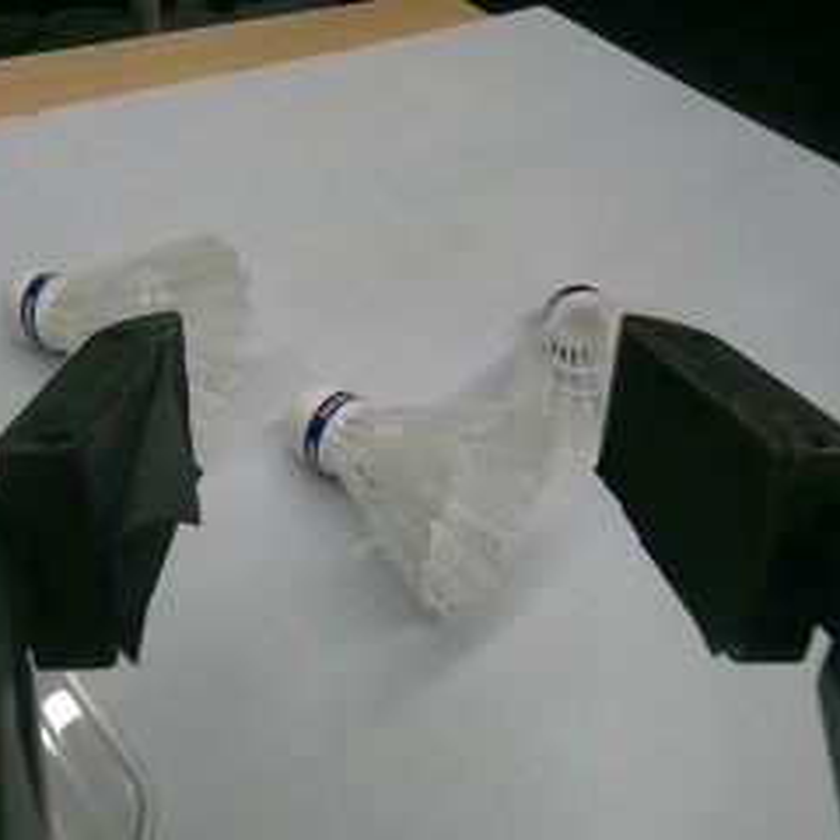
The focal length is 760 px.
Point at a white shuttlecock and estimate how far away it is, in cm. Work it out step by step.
Pixel: (439, 467)
Edges: (409, 583), (423, 409)
Span in the image = sqrt((423 - 409)^2 + (583 - 409)^2) = 175 px
True span ≈ 4.6 cm
Depth = focal length * true span / span in the image = 760 * 4.6 / 175 = 20.0 cm
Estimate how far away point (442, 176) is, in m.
0.390
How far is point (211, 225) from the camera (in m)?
0.327
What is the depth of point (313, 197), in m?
0.355
